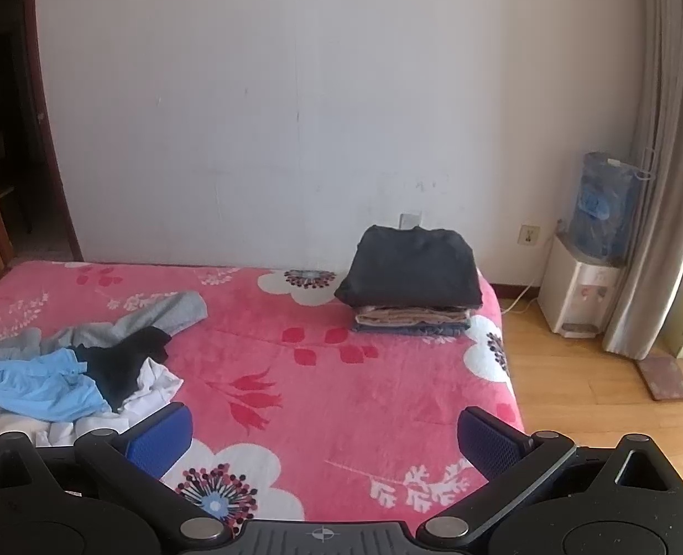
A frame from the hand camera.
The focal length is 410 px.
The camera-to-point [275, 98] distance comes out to 1.41 m.
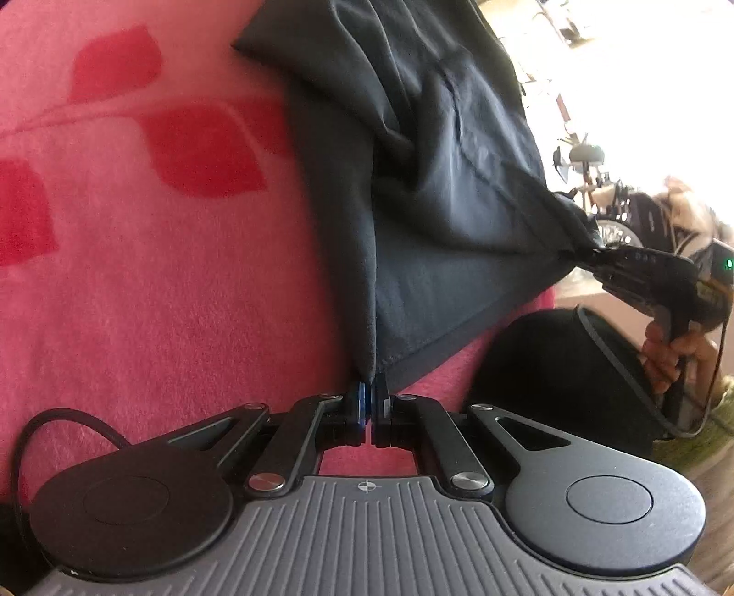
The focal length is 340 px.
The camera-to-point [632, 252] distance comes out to 0.22 m.
